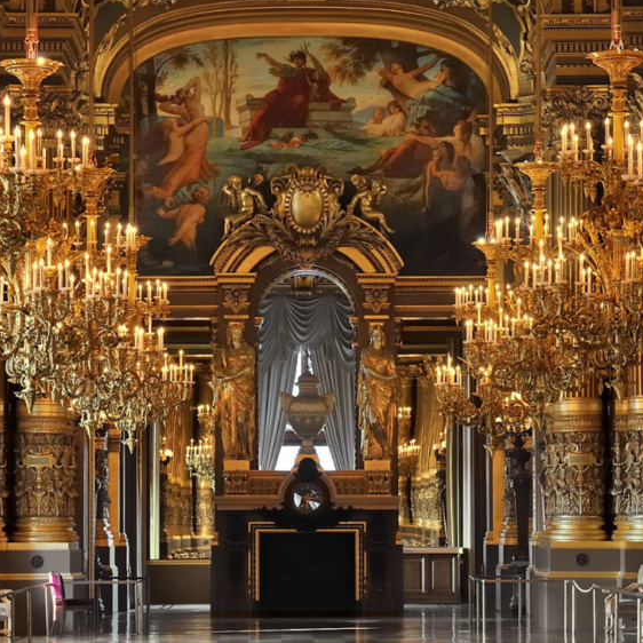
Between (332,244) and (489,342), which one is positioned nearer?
(489,342)

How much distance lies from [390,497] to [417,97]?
7969mm

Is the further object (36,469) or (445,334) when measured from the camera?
(445,334)

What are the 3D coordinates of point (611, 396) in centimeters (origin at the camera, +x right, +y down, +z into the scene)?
(438, 113, 2527)

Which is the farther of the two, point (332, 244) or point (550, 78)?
point (332, 244)

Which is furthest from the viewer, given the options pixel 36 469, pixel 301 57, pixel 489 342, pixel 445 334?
pixel 445 334

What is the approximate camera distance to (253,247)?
33336 millimetres

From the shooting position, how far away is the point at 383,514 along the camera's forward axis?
33385mm

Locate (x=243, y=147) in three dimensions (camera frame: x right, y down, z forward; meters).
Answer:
(-1.57, -3.50, 33.57)

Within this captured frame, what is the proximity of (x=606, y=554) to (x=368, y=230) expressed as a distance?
1060 centimetres

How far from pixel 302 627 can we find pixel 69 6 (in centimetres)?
1071

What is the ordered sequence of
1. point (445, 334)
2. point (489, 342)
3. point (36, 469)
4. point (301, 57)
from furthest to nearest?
1. point (445, 334)
2. point (301, 57)
3. point (36, 469)
4. point (489, 342)

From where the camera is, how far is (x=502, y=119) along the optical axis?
99.1ft

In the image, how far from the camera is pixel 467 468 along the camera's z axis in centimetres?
3822

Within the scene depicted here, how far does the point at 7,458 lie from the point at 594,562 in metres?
9.08

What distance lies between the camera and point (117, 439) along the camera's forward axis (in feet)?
119

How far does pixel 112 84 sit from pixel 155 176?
266cm

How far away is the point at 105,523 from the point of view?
114 feet

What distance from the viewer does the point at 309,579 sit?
33.5m

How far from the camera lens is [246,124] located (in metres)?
33.5

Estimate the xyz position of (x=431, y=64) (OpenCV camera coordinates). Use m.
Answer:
(2.16, -5.02, 32.77)

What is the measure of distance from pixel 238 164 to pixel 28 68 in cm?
2043

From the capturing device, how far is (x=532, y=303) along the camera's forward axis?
57.8 ft
